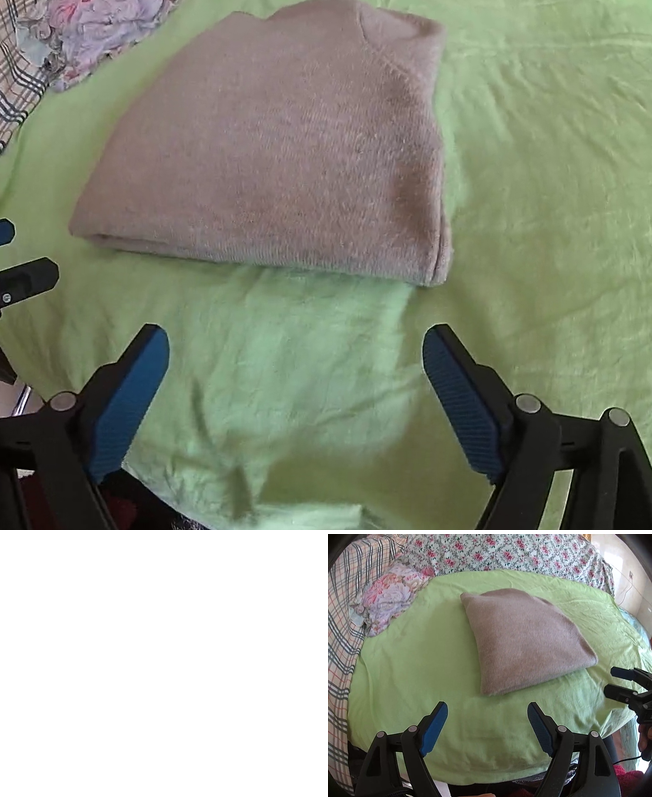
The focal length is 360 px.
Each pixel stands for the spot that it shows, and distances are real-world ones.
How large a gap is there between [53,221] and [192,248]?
18.5 cm

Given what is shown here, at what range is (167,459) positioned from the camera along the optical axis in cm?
15.6

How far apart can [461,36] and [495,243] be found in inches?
10.47

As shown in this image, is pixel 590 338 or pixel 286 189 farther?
pixel 286 189

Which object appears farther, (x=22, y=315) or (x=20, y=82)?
(x=20, y=82)

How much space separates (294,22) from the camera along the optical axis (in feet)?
0.862

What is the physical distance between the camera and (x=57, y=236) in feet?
0.792

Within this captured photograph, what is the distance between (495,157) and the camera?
213mm

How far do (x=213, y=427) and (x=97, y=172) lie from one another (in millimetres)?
181

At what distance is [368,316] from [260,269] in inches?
2.45

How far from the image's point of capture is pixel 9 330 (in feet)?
0.699

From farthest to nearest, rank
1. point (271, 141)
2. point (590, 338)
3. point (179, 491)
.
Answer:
point (271, 141) > point (179, 491) > point (590, 338)

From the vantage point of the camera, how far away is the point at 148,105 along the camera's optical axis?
0.701ft

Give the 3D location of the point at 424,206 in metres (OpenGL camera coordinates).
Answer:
(0.046, 0.027, -0.163)

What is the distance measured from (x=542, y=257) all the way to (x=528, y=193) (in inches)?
1.83

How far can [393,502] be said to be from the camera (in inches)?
4.90

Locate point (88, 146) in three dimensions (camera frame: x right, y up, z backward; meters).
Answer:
(-0.253, 0.122, -0.310)

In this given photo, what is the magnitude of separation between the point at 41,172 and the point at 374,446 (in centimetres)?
41.5

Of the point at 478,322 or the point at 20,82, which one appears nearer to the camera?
the point at 478,322

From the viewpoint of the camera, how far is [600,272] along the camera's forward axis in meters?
0.144

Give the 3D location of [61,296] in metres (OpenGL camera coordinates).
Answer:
(-0.188, -0.027, -0.209)

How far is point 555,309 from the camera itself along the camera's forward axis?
0.144 metres

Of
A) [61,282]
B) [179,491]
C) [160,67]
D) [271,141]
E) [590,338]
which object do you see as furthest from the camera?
[160,67]
